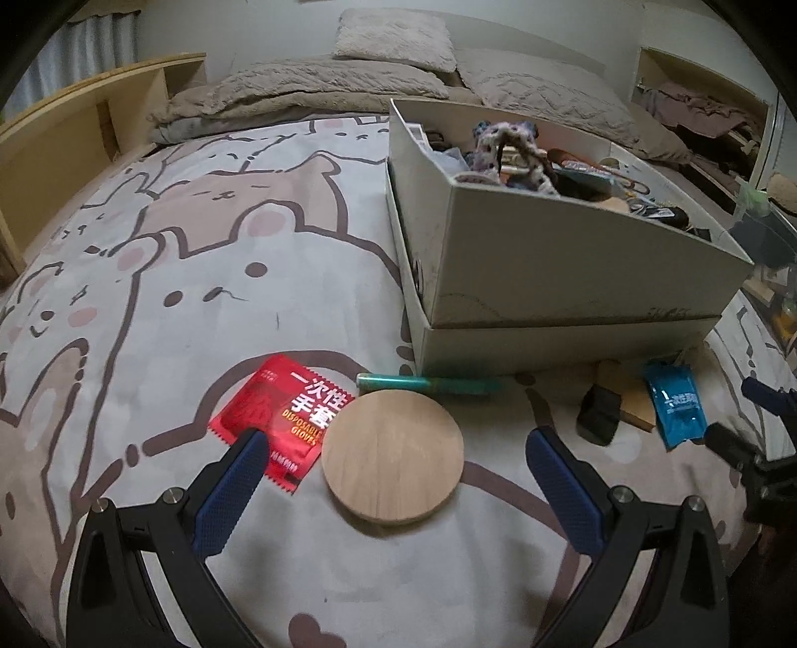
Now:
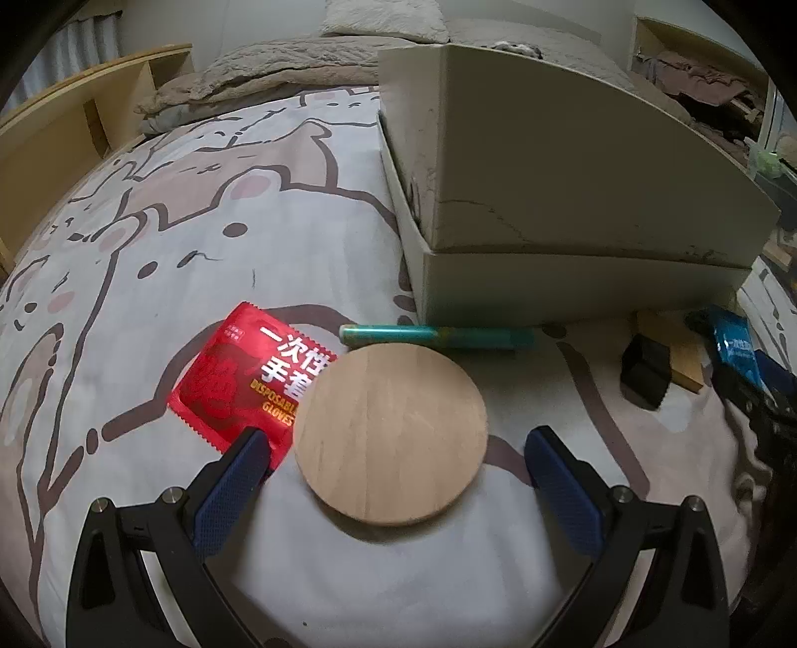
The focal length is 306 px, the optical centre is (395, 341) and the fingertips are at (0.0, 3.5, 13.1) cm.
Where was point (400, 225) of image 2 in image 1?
[403, 279]
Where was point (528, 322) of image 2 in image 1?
[502, 373]
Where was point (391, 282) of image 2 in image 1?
[394, 333]
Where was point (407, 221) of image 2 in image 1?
[409, 283]
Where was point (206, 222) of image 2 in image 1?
[227, 257]
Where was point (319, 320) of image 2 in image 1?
[336, 365]
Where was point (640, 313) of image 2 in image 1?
[602, 363]
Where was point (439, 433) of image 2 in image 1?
[429, 457]
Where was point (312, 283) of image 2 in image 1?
[329, 331]
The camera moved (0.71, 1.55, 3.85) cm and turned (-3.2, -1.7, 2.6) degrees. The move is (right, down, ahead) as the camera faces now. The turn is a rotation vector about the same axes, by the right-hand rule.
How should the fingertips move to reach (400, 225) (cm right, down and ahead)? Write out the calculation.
In image 1: (403, 279)
Lens distortion: too large to triangulate
Depth by eye ~ 16.8 cm
Right of the camera ~ 0.3 cm
Down from the camera ~ -6.7 cm
From the fingertips = (right, down, depth) - fingertips = (0.3, -6.7, 16.8) - (0.0, 3.5, 13.1) = (0.3, -10.2, 3.7) cm
Between the fingers? no
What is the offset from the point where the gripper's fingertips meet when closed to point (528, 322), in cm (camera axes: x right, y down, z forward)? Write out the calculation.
In image 1: (502, 373)
Lens distortion: too large to triangulate
Depth by eye ~ 13.8 cm
Right of the camera ~ 6.4 cm
Down from the camera ~ -0.9 cm
From the fingertips = (right, down, depth) - fingertips = (6.4, -0.9, 13.8) - (0.0, 3.5, 13.1) = (6.4, -4.4, 0.7) cm
Between the fingers? no
